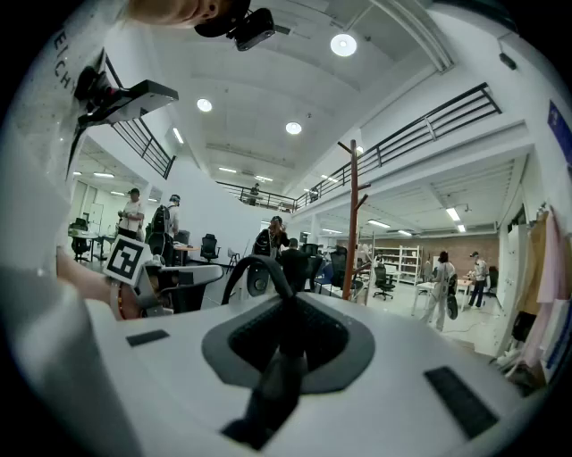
[INFO] more remote of point (x=298, y=126) and point (x=332, y=158): Point (x=332, y=158).
[INFO] farther object (point (x=194, y=260) | point (x=366, y=177)): Point (x=194, y=260).
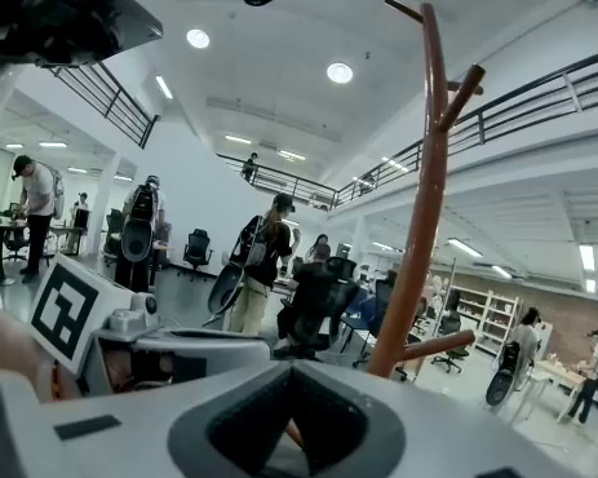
[INFO] more remote of point (x=286, y=348) and point (x=367, y=123): Point (x=367, y=123).
[INFO] farther object (point (x=300, y=352) | point (x=265, y=326)): Point (x=265, y=326).
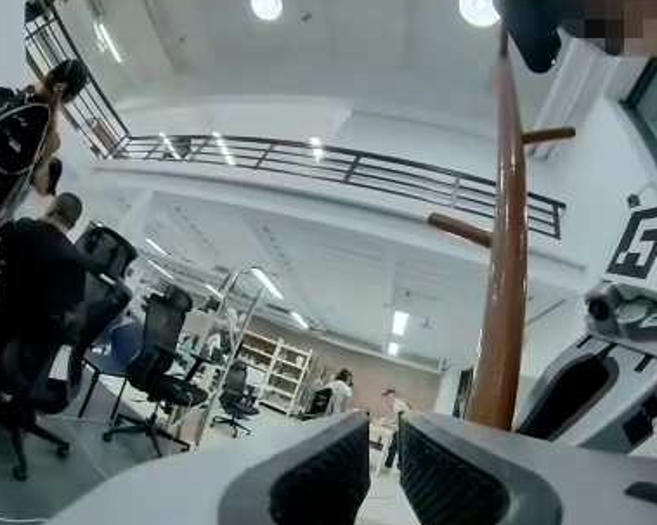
[INFO] more remote of point (x=411, y=94) and point (x=390, y=382): Point (x=390, y=382).
[INFO] farther object (point (x=200, y=151) | point (x=539, y=96)): Point (x=200, y=151).
